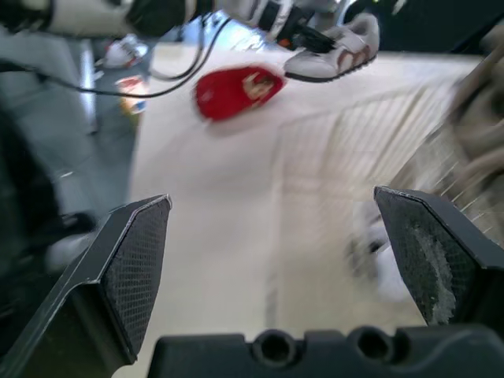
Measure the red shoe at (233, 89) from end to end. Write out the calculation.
Real size ≈ 14.5 cm
Edges: (196, 104), (274, 73)
Size in the image = √((274 - 196)² + (104 - 73)²) = 84 px
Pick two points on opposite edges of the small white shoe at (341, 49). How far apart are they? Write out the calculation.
Real size ≈ 14.6 cm
Edges: (288, 76), (378, 31)
Size in the image = √((378 - 288)² + (76 - 31)²) = 101 px
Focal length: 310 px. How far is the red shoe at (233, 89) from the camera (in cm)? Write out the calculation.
Depth = focal length · real size / size in the image = 310 · 14.5 / 84 = 53.5 cm
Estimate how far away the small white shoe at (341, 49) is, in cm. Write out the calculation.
Depth = focal length · real size / size in the image = 310 · 14.6 / 101 = 44.8 cm
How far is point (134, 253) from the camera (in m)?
0.073
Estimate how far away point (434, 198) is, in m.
0.079
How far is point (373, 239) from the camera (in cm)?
24.4
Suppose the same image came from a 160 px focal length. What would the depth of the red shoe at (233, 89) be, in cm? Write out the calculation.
Depth = focal length · real size / size in the image = 160 · 14.5 / 84 = 27.6 cm
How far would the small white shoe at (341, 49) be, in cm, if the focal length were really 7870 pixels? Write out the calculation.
Depth = focal length · real size / size in the image = 7870 · 14.6 / 101 = 1137.6 cm
